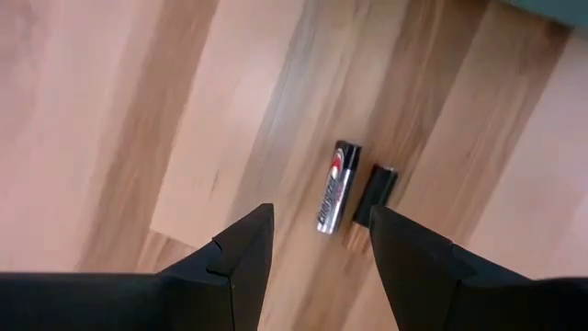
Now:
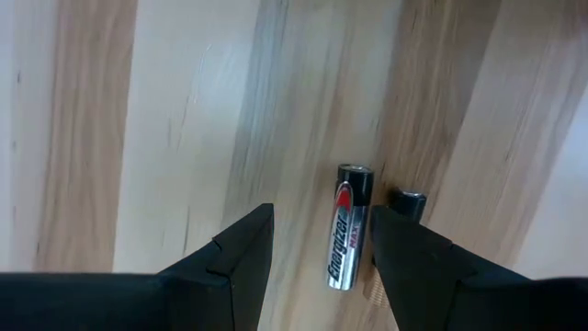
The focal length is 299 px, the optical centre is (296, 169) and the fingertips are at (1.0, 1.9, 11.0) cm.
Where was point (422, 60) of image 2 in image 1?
[409, 73]
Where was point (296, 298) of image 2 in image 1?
[291, 235]
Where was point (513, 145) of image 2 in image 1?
[474, 145]
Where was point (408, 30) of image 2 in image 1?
[402, 51]
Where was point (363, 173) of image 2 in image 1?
[354, 145]
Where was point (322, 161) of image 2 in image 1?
[326, 135]
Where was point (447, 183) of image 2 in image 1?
[420, 167]
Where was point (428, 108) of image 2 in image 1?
[410, 109]
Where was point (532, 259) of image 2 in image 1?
[486, 233]
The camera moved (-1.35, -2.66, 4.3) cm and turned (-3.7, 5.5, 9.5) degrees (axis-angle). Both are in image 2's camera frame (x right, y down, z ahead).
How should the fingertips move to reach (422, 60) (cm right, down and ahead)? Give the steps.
Same point in image 1: (409, 73)
Lens distortion: small
With the camera's turn undone = (409, 73) rotated by (3.7, -5.5, -9.5) degrees = (361, 39)
Parallax in x = 361 - 422 = -61 px
Pixels from centre = 361 - 296 = 65 px
Depth = (focal length × move right - pixels from centre × move ahead) / parallax = (299 × (-1.35) - 65 × 4.3) / (-61) = (-403.65 - 279.5) / (-61) = -683.15 / (-61) = 11.2 cm
Right of the camera = (x - centre x) × depth / focal length = (422 - 296) × 11.2 / 299 = 4.7 cm
Down from the camera = (y - centre y) × depth / focal length = (60 - 169) × 11.2 / 299 = -4.1 cm
From the fingertips = (right, down, depth) - fingertips = (4.7, -4.1, 11.2) - (1.0, 1.9, 11.0) = (3.7, -6.0, 0.2) cm
Is that point where the fingertips would close? no
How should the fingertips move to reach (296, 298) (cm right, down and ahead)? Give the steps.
Same point in image 1: (291, 235)
Lens distortion: small
With the camera's turn undone = (291, 235) rotated by (3.7, -5.5, -9.5) degrees = (272, 218)
Parallax in y = 218 - 298 = -80 px
Pixels from centre = 218 - 169 = 49 px
Depth = (focal length × move down - pixels from centre × move ahead) / parallax = (299 × (-2.66) - 49 × 4.3) / (-80) = (-795.34 - 210.7) / (-80) = -1006.04 / (-80) = 12.6 cm
Right of the camera = (x - centre x) × depth / focal length = (296 - 296) × 12.6 / 299 = 0.0 cm
Down from the camera = (y - centre y) × depth / focal length = (298 - 169) × 12.6 / 299 = 5.4 cm
From the fingertips = (right, down, depth) - fingertips = (0.0, 5.4, 12.6) - (1.0, 1.9, 11.0) = (-1.0, 3.5, 1.6) cm
Is that point where the fingertips would close? no
